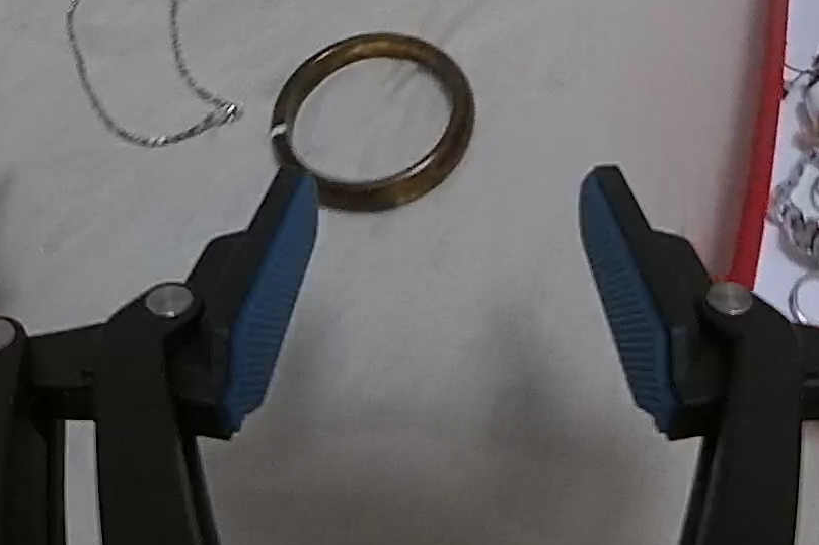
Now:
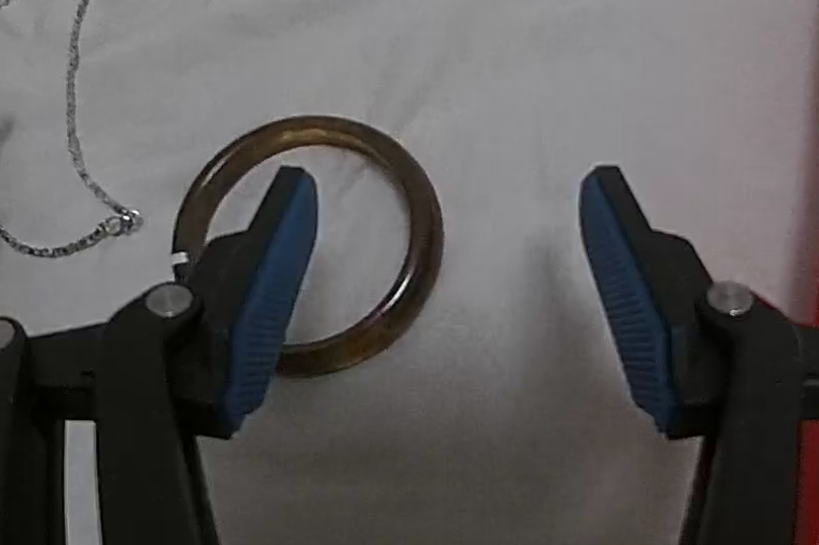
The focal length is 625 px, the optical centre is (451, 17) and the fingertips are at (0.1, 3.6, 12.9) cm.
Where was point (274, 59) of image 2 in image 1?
out of view
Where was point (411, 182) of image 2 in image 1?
[451, 77]
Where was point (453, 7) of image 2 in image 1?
out of view
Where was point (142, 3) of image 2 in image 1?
out of view
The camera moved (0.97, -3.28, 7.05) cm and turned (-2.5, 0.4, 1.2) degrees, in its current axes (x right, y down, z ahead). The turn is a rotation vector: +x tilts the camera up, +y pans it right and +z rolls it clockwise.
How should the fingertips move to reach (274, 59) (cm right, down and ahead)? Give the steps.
Match in image 1: out of view, so can't triangulate
Depth by eye: about 19.9 cm
Right of the camera: about -5.8 cm
Down from the camera: about 1.4 cm
From the fingertips = (right, down, depth) - fingertips = (-5.8, 1.4, 19.9) - (0.1, 3.6, 12.9) = (-5.9, -2.2, 7.0) cm
Between the fingers? no
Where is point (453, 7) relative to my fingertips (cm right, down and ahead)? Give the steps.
Match in image 1: out of view, so can't triangulate
Depth by eye: about 20.7 cm
Right of the camera = (x - centre x) * depth / focal length = (453 - 451) * 20.7 / 625 = 0.1 cm
Down from the camera = (y - centre y) * depth / focal length = (7 - 17) * 20.7 / 625 = -0.3 cm
From the fingertips = (right, down, depth) - fingertips = (0.1, -0.3, 20.7) - (0.1, 3.6, 12.9) = (0.0, -3.9, 7.8) cm
Between the fingers? no
